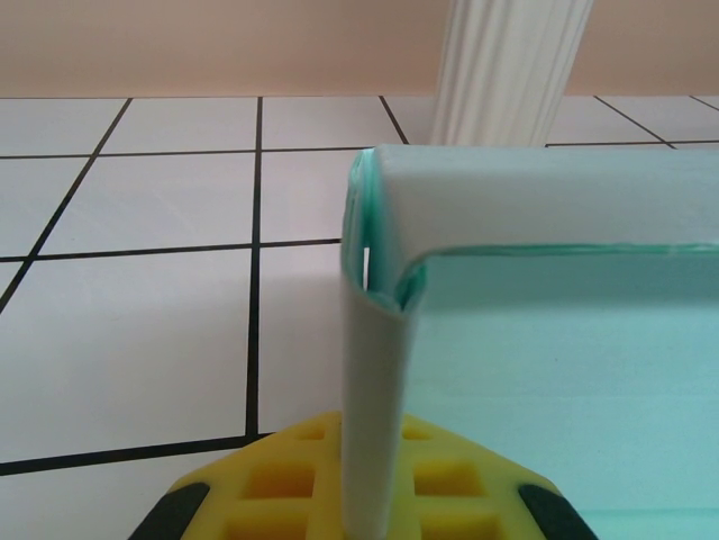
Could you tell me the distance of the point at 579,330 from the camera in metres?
0.08

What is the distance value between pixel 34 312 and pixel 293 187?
13.8 centimetres

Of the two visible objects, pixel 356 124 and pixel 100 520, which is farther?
pixel 356 124

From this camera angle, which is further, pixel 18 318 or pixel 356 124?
pixel 356 124

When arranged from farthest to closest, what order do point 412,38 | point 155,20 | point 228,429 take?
point 412,38 → point 155,20 → point 228,429

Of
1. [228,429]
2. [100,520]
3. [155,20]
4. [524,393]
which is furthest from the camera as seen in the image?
[155,20]

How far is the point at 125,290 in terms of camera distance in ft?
0.61

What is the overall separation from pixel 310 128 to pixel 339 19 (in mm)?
120

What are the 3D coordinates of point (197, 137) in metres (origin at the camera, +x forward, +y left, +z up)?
(0.297, 0.108, 0.090)

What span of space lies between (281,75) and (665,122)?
324 millimetres

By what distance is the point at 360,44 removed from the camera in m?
0.38

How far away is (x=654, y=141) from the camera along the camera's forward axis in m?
0.33

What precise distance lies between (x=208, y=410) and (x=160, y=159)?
0.612 ft

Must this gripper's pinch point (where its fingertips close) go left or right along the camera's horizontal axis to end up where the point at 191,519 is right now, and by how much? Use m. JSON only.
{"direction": "left", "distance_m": 0.022}

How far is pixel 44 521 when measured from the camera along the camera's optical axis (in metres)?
0.12

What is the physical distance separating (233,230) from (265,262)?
0.03 meters

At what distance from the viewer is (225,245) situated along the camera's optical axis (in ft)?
0.69

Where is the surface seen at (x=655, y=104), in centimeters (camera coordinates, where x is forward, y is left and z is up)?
(39.5, -26.8, 15.1)

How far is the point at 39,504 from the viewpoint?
0.12 meters

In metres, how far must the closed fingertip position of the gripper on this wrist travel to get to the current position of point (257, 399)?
0.07

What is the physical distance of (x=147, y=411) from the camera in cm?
14.4

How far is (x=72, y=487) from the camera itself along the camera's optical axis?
124 millimetres

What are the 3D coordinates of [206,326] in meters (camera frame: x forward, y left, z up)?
(0.172, 0.059, -0.021)

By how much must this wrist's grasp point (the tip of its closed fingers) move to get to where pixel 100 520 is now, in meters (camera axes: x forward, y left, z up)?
(0.025, 0.071, -0.033)

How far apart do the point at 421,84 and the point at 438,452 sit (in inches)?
15.66

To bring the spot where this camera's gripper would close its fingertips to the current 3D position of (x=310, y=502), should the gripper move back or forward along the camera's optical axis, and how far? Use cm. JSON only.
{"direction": "back", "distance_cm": 3.5}

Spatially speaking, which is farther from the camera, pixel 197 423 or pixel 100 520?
pixel 197 423
